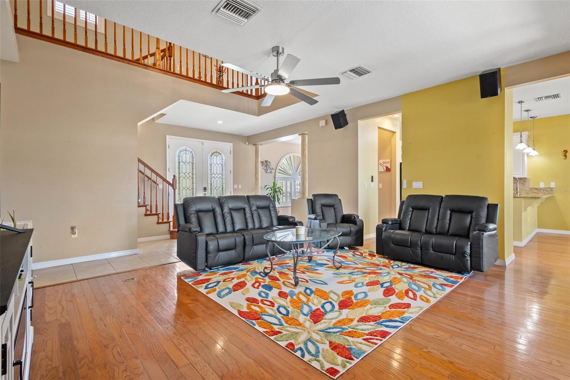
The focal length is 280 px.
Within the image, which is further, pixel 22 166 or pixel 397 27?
pixel 22 166

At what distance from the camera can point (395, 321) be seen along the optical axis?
2.43 metres

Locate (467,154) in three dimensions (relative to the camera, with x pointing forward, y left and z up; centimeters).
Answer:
(439, -284, 56)

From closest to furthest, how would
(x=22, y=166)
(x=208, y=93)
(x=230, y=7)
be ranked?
(x=230, y=7)
(x=22, y=166)
(x=208, y=93)

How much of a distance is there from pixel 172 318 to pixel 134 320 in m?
0.32

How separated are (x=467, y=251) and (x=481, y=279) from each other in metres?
0.38

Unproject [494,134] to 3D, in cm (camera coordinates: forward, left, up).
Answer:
(412, -306, 81)

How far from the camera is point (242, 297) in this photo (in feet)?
9.76

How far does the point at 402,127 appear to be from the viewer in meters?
5.17

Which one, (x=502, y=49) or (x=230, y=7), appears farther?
(x=502, y=49)

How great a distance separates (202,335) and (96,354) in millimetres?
726

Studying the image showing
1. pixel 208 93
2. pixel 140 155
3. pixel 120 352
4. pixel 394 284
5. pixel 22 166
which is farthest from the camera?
pixel 140 155

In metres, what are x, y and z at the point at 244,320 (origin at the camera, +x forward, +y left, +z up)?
(2.49, 0.35, -1.15)

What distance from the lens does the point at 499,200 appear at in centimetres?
414

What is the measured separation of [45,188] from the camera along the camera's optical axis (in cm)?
420

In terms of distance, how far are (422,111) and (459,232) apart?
2174 mm

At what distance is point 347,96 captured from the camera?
521 centimetres

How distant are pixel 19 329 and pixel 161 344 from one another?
0.92 metres

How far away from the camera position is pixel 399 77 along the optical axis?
4316 millimetres

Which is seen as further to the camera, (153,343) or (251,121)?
(251,121)

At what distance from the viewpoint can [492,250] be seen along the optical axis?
364cm

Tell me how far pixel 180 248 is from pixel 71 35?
626cm

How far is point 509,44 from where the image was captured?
132 inches
